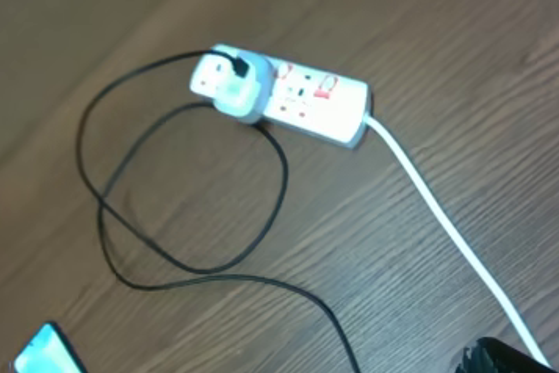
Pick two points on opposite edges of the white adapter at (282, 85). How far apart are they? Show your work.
Actual size: about 6.7 cm
Endpoints: (274, 120), (288, 61)
Size in the image = sqrt((288 - 274)^2 + (120 - 61)^2) = 61 px
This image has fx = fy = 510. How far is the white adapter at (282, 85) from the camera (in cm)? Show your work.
Depth = focal length * actual size / size in the image = 510 * 6.7 / 61 = 56.0 cm
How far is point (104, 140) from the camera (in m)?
0.66
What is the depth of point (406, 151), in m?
0.49
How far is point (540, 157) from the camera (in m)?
0.44
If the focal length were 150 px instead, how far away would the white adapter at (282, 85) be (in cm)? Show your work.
Depth = focal length * actual size / size in the image = 150 * 6.7 / 61 = 16.5 cm
